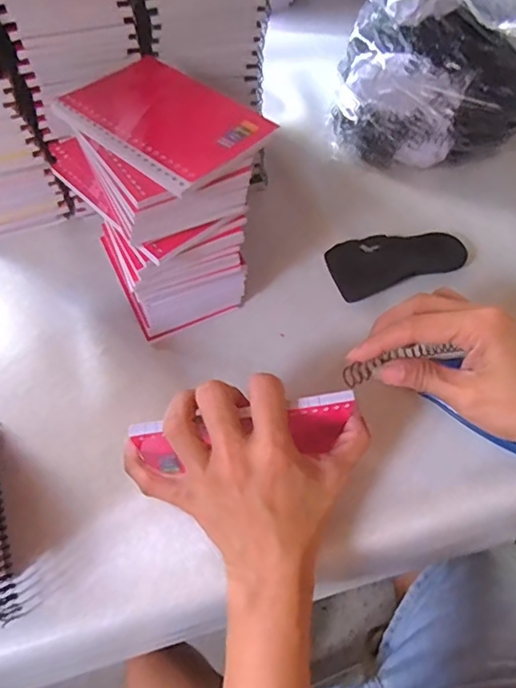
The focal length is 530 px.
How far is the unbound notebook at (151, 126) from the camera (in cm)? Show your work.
Opposite edges: (53, 105), (277, 128)
Real size ≈ 15.0 cm
Size in the image = √((277 − 53)² + (128 − 105)²) = 225 px
Distance = focal length × real size / size in the image = 530 × 15.0 / 225 = 35.3 cm
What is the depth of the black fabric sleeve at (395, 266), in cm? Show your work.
Opposite edges: (331, 278), (457, 238)
Real size ≈ 11.7 cm
Size in the image = √((457 − 331)² + (278 − 238)²) = 132 px
Distance = focal length × real size / size in the image = 530 × 11.7 / 132 = 47.0 cm
